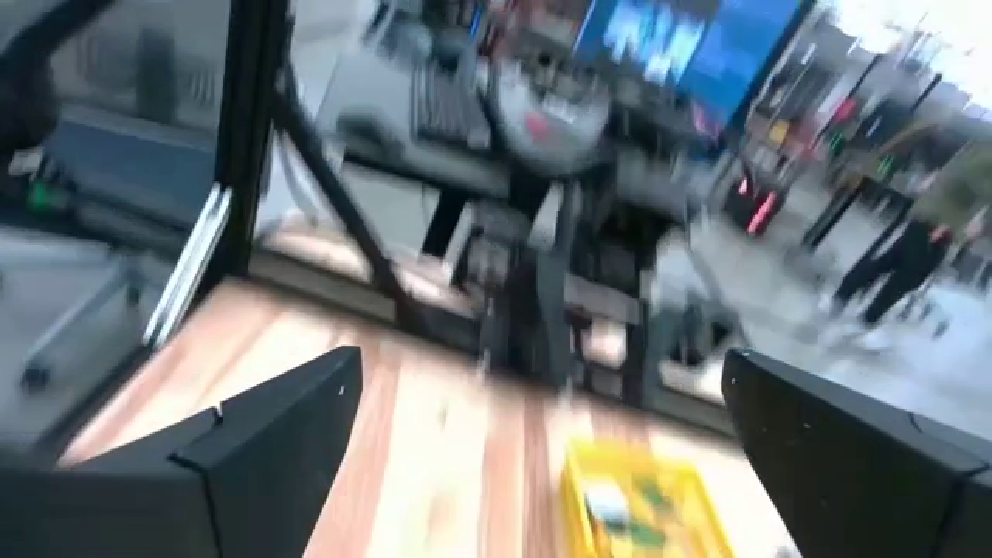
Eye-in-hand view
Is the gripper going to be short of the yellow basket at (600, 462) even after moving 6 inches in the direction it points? yes
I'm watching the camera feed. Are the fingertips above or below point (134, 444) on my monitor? above
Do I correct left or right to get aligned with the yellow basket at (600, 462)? right
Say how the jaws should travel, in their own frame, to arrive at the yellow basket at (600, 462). right: 3.6 inches, then down: 11.4 inches, then forward: 12.2 inches
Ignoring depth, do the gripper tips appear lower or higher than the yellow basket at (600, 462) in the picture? higher
